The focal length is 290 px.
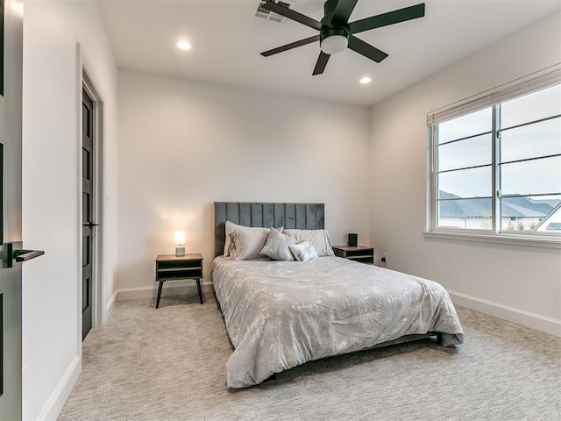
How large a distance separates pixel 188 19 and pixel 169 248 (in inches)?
107

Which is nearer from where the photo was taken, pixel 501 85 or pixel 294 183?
pixel 501 85

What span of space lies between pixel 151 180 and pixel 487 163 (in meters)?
4.19

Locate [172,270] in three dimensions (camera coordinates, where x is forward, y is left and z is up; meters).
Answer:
(3.48, 1.32, -0.73)

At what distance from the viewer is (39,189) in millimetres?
1422

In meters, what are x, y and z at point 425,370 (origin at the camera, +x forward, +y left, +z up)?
(2.04, -1.03, -1.14)

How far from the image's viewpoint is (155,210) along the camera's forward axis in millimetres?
3861

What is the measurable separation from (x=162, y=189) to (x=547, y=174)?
437 centimetres

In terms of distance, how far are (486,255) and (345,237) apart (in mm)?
2064

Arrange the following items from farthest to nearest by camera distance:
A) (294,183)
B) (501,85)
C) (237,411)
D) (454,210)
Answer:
(294,183) → (454,210) → (501,85) → (237,411)

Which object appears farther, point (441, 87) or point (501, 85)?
point (441, 87)

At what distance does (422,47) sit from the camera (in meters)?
3.24

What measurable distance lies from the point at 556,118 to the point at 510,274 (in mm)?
1586

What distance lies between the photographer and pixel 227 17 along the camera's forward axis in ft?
9.04

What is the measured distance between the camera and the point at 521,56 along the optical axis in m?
2.92

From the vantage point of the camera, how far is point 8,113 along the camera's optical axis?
36.1 inches

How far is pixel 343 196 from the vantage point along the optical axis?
16.0 ft

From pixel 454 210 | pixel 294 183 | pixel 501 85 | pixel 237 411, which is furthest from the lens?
pixel 294 183

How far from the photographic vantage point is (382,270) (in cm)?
285

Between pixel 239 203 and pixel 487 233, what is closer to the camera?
pixel 487 233

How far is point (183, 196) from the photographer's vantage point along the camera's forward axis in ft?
13.1

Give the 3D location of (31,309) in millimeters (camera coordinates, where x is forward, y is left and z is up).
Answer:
(1325, 1155, -457)

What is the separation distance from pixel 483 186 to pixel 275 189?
269 centimetres
